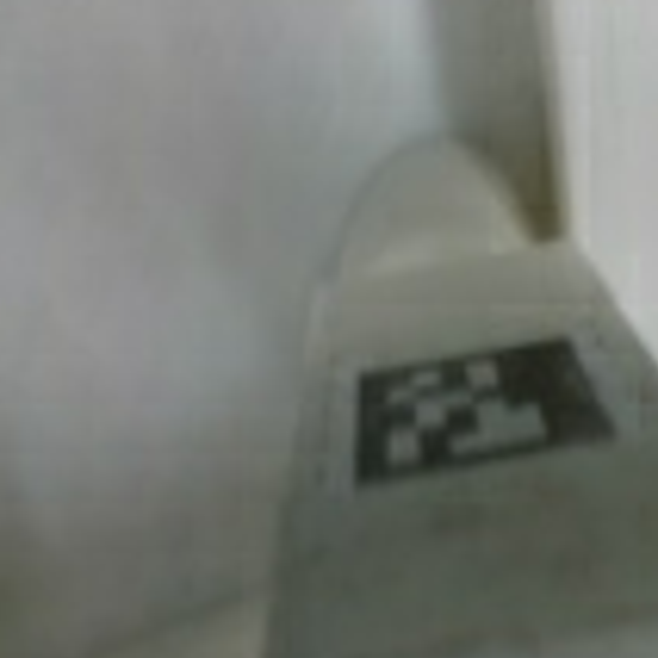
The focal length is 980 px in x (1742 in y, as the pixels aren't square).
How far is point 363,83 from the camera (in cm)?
14.6

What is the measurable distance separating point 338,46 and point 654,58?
0.048 m

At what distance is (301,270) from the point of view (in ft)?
0.497

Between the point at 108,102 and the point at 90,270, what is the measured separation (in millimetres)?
15

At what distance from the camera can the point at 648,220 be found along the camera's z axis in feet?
0.395

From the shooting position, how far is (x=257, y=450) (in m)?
0.157

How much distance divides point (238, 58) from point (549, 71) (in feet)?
0.157

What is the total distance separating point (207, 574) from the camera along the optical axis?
0.162m

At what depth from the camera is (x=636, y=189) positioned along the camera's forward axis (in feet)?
0.393

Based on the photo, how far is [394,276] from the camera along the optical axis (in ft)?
0.385

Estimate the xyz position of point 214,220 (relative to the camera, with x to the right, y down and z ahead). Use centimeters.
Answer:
(-1.7, -0.9, 15.1)

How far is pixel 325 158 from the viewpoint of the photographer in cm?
14.8

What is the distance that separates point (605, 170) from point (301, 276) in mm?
51

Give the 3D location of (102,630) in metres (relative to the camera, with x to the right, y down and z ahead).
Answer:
(-0.037, 0.028, 0.165)

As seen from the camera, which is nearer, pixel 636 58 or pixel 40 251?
pixel 636 58

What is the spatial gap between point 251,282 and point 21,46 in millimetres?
37

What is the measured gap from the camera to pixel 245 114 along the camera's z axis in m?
0.148

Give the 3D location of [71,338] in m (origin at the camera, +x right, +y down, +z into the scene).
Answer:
(-0.039, 0.001, 0.156)

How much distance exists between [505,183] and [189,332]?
5.0 centimetres
